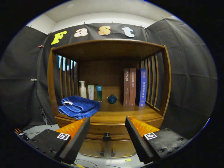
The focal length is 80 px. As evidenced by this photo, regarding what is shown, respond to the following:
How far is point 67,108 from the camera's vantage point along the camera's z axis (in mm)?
304

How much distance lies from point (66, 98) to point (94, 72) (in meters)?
0.334

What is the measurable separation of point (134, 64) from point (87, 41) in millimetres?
441

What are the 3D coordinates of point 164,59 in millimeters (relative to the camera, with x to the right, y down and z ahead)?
(248, -135, 274)

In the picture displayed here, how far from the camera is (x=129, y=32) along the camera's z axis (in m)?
0.981

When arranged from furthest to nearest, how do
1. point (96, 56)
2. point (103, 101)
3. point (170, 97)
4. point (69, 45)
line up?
point (170, 97), point (103, 101), point (96, 56), point (69, 45)

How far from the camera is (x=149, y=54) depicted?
15.34 inches

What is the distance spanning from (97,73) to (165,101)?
0.518 m

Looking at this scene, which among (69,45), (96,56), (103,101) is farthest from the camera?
(103,101)

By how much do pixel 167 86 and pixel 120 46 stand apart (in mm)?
293

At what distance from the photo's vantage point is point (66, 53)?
33.2 cm

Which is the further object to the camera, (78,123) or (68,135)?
(78,123)

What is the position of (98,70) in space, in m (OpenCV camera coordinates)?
(-0.111, -0.127, 0.602)

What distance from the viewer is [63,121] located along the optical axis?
25.8cm

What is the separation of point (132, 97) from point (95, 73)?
0.356 metres

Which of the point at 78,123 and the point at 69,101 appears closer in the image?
the point at 78,123

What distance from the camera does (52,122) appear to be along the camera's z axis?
0.863 m

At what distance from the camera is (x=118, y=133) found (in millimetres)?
260

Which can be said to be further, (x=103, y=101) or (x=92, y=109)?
(x=103, y=101)

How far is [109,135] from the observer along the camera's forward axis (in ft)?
0.831

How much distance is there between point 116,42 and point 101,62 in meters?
0.346

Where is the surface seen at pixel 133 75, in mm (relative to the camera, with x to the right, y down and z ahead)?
(127, -59, 440)

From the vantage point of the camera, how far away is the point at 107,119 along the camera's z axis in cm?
29.9
